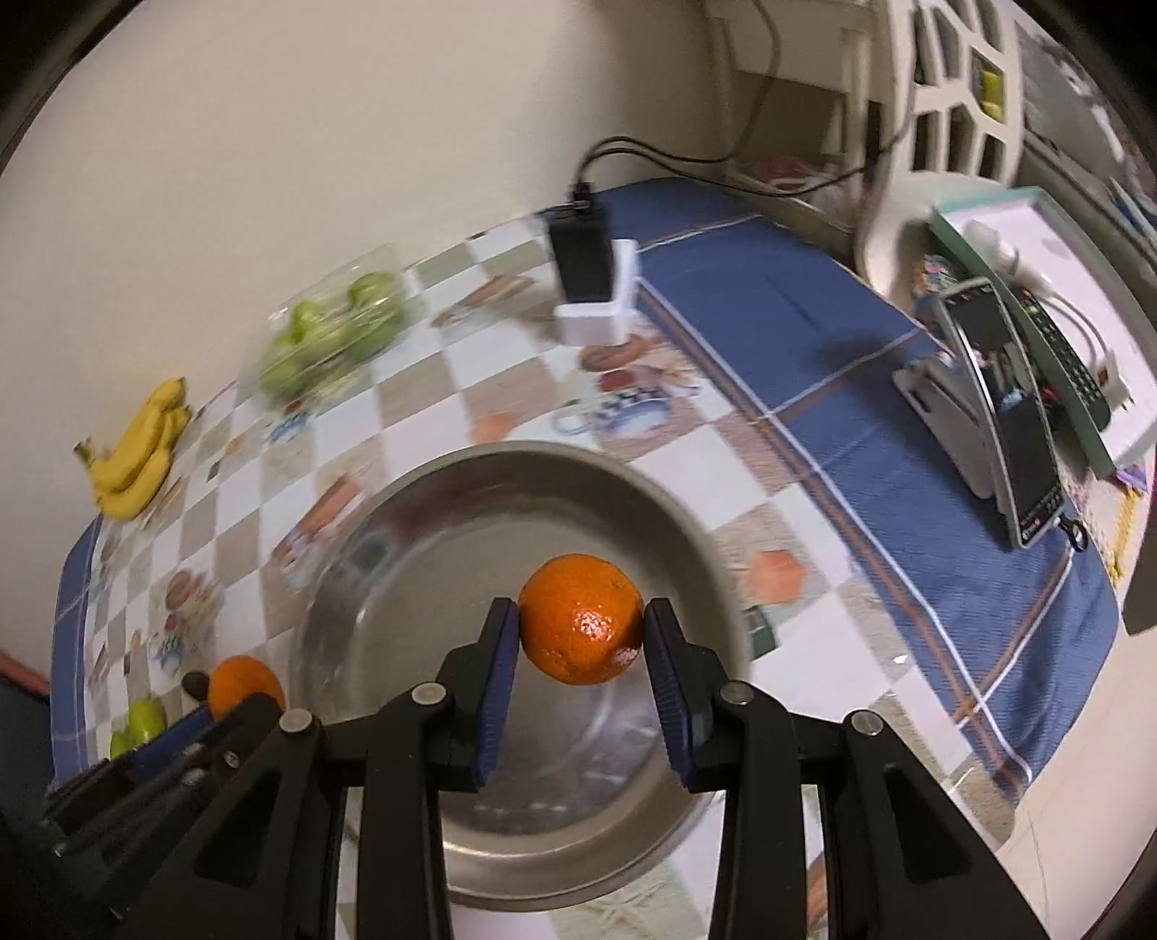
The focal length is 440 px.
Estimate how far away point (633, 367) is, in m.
0.297
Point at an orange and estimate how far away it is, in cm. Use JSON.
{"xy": [580, 612], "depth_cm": 11.4}
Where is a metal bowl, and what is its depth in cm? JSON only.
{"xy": [584, 804], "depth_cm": 17.1}
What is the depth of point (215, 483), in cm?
34.0
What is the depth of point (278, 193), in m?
0.313
